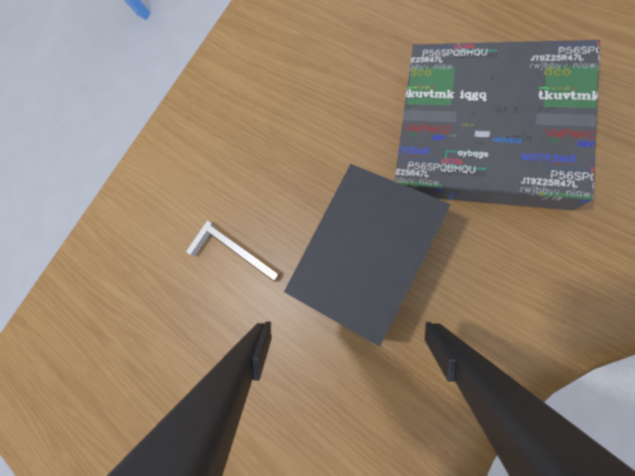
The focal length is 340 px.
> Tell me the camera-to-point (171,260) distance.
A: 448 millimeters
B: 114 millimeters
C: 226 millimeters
C
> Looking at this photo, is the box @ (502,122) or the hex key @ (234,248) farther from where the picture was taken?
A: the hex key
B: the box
A
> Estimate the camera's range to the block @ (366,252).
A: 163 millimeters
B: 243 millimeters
A
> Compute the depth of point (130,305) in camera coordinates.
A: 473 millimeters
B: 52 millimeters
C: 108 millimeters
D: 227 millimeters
D
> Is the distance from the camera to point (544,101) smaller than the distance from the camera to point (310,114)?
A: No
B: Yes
B
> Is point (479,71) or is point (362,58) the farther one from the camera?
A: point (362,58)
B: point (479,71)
A
